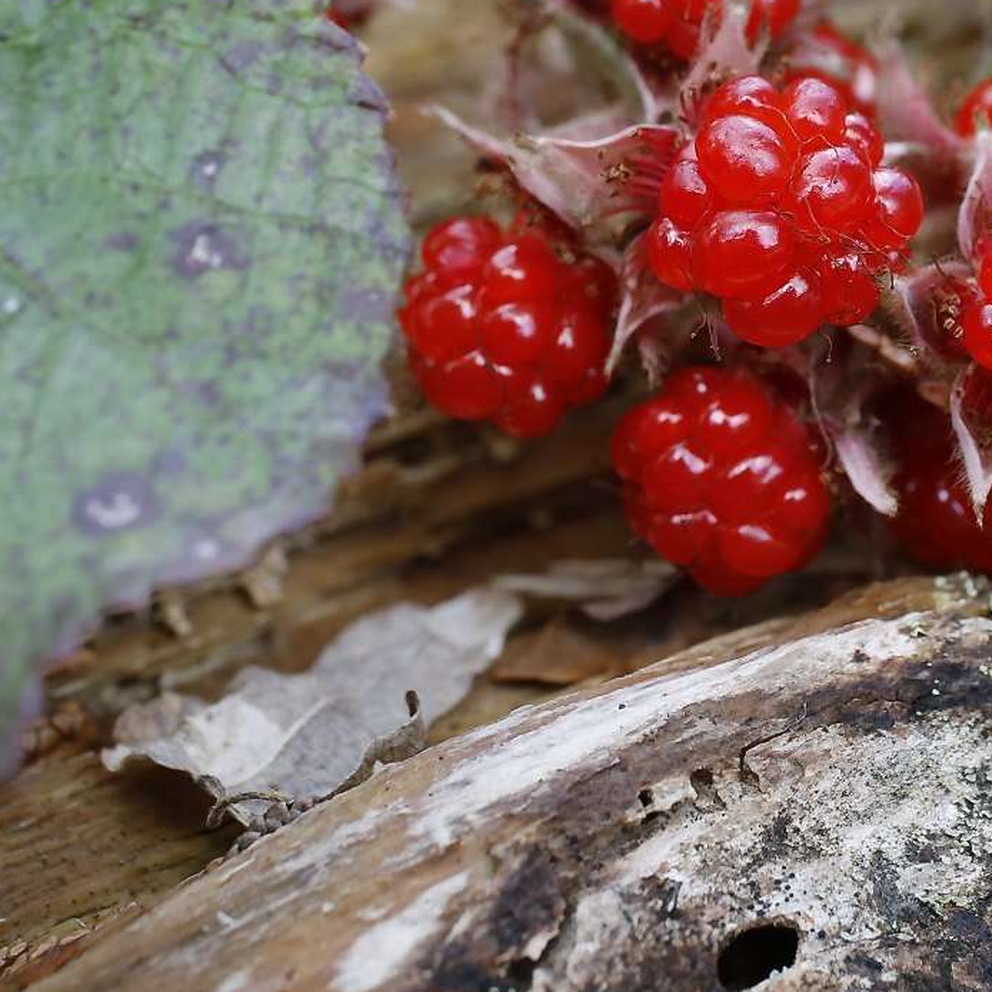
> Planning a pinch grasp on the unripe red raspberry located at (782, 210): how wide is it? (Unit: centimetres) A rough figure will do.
1 centimetre
